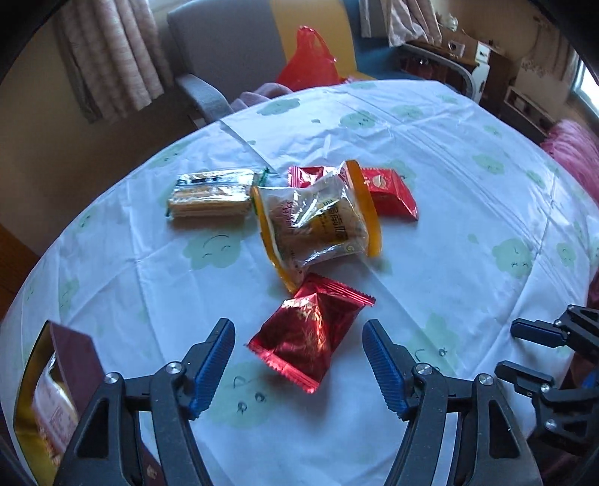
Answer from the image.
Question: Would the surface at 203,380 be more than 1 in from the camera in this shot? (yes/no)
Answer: yes

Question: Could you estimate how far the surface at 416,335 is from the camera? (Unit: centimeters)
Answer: about 14.0 cm

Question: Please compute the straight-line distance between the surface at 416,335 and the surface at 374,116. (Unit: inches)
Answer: about 11.6 in

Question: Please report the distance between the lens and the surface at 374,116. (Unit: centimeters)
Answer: about 27.1 cm

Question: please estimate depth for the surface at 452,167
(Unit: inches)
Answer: about 8.5 in

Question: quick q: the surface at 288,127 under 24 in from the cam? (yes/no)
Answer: yes

